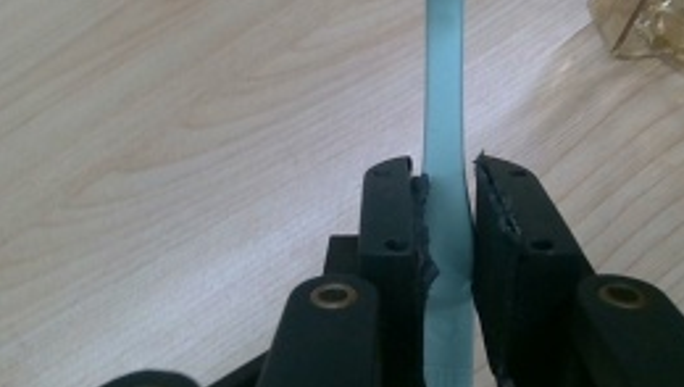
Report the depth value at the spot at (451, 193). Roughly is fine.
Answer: 10 centimeters
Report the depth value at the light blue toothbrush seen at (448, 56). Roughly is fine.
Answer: 9 centimeters
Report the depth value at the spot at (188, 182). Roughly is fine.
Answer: 23 centimeters
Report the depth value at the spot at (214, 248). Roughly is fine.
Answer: 22 centimeters
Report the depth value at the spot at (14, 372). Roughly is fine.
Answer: 22 centimeters
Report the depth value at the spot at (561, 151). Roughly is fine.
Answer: 22 centimeters
